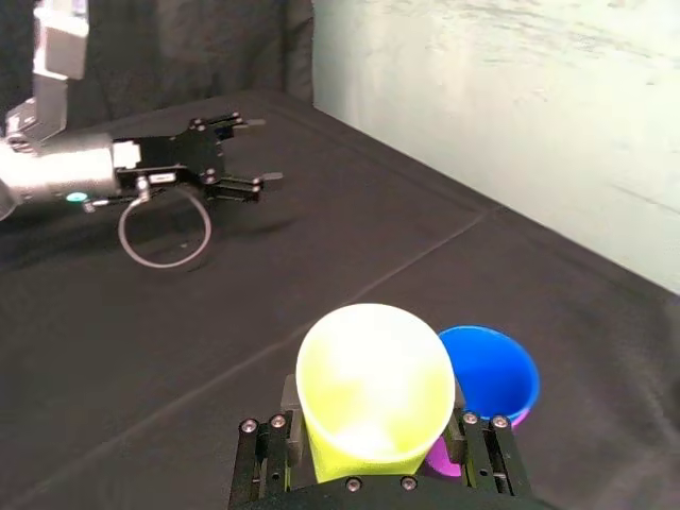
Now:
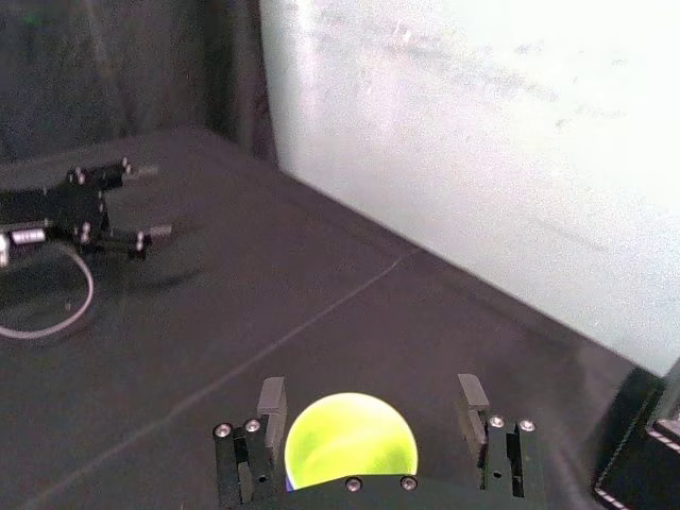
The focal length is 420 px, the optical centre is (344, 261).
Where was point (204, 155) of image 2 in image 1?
[284, 115]
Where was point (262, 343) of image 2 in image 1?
[361, 284]
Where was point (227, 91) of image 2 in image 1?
[302, 53]
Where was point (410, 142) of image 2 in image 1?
[483, 105]
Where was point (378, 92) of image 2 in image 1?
[452, 53]
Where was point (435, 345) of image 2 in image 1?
[521, 293]
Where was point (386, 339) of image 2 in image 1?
[474, 286]
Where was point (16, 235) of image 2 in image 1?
[152, 176]
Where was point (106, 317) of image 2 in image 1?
[219, 256]
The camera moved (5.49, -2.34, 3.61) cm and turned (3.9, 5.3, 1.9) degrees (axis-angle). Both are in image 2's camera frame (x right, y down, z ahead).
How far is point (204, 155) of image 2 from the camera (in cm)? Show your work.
Same point in image 1: (284, 115)
Lens distortion: small
With the camera's turn undone = (284, 115) rotated by (-3.9, -5.3, -1.9) degrees = (241, 147)
Parallax in x = 241 - 204 = 37 px
Pixels from centre = 241 - 344 = -103 px
Depth = (focal length * move right - pixels from centre * move ahead) / parallax = (420 * 5.49 - (-103) * 3.61) / 37 = (2305.8 - (-371.83)) / 37 = 2677.63 / 37 = 72.4 cm
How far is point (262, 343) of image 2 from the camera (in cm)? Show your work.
Same point in image 1: (361, 284)
Lens distortion: small
With the camera's turn undone = (361, 284) rotated by (-3.9, -5.3, -1.9) degrees = (323, 313)
Parallax in x = 323 - 262 = 61 px
Pixels from centre = 323 - 344 = -21 px
Depth = (focal length * move right - pixels from centre * move ahead) / parallax = (420 * 5.49 - (-21) * 3.61) / 61 = (2305.8 - (-75.81)) / 61 = 2381.61 / 61 = 39.0 cm
